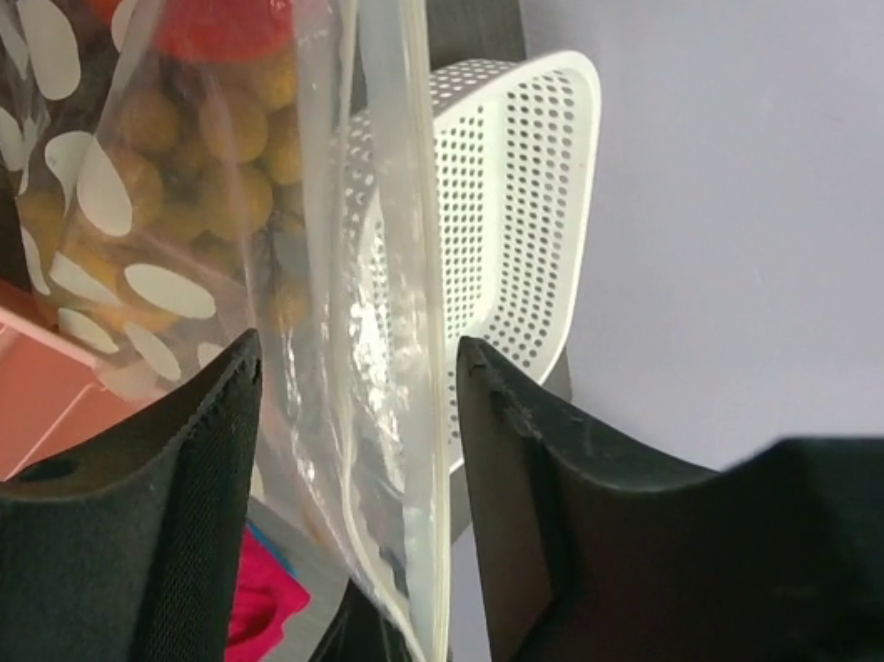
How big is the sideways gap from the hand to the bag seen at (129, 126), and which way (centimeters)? Left 6.6 centimeters
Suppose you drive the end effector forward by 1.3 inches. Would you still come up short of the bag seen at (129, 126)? Yes
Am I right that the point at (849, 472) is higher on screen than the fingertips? No
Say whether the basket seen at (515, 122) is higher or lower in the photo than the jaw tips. Higher
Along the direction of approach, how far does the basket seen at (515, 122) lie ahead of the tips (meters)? 0.346 meters
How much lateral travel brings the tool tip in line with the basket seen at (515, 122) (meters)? Right 0.115 meters
